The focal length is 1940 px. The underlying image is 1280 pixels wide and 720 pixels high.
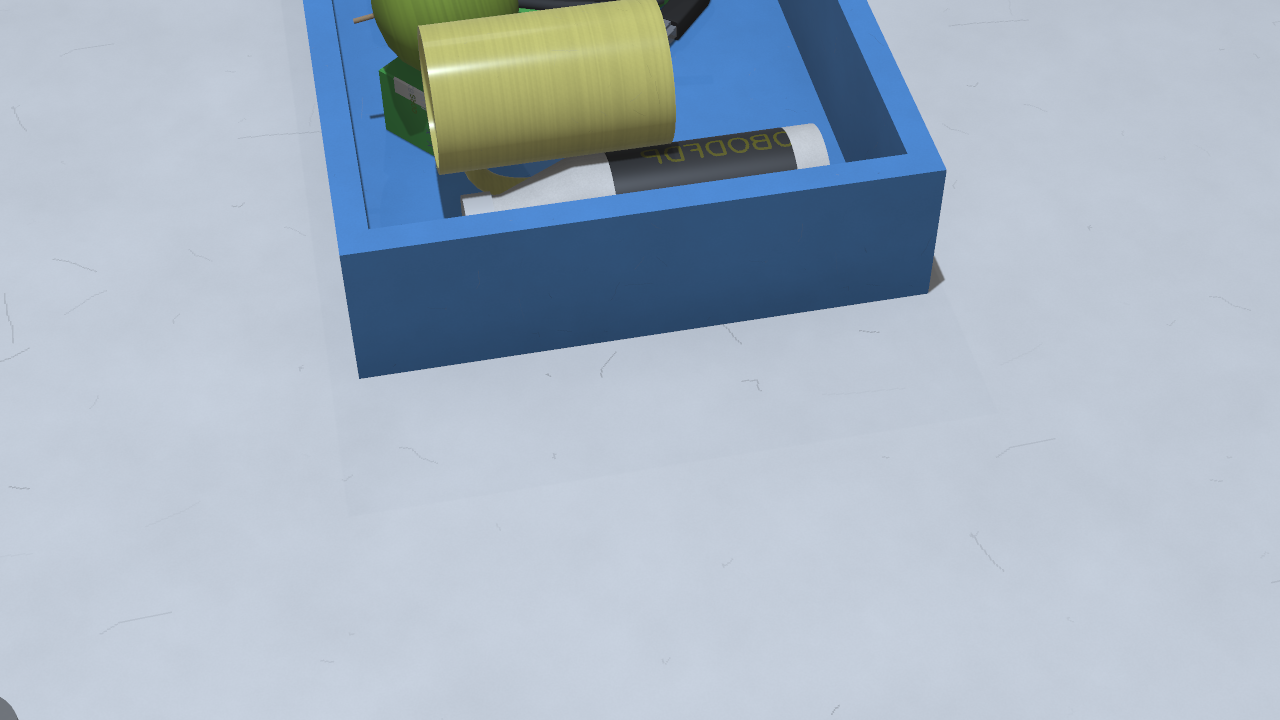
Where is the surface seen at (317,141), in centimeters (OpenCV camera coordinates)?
(-15.9, -10.8, 95.8)

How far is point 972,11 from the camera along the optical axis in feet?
3.374

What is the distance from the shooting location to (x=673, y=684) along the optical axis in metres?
0.741

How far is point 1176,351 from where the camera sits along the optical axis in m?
0.860

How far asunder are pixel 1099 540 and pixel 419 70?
37.9 cm

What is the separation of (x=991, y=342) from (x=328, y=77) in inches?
12.61

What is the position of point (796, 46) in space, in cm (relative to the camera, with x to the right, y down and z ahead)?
(8.1, -16.2, 100.3)

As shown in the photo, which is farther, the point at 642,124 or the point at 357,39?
the point at 357,39

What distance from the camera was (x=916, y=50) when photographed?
1.006 metres

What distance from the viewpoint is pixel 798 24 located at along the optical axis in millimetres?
993

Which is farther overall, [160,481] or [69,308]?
[69,308]

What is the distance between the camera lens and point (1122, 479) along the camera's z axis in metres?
0.810

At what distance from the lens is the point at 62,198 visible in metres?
0.930

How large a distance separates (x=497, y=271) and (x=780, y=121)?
21.0 centimetres

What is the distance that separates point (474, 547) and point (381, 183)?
225 millimetres

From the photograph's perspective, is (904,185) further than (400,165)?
No

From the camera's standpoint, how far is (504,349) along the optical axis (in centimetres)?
85.4
